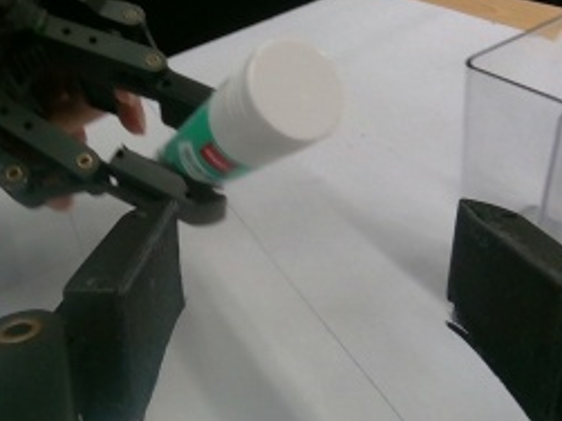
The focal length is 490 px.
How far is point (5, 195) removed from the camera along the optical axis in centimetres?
35.6

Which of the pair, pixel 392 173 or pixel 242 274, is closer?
pixel 242 274

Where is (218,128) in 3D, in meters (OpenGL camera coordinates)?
(-0.018, 0.023, -0.136)

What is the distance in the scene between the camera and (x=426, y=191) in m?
0.280

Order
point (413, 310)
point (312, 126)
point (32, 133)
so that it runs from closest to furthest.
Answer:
point (312, 126)
point (32, 133)
point (413, 310)

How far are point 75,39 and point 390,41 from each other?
0.335m

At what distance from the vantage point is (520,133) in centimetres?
16.9

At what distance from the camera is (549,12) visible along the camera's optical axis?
1.547 ft

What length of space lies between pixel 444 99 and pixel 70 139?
0.906 ft

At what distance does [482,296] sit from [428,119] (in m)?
0.268

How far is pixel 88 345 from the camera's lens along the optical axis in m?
0.067

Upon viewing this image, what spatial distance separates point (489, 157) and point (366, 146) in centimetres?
14.1

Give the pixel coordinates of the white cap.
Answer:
(285, 92)

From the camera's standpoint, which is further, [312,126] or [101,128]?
[101,128]

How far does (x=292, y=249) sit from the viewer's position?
10.43 inches

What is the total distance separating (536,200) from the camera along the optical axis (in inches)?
6.93

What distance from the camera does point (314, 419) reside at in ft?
0.631

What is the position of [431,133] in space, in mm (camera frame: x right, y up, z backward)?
(99, 51, -323)
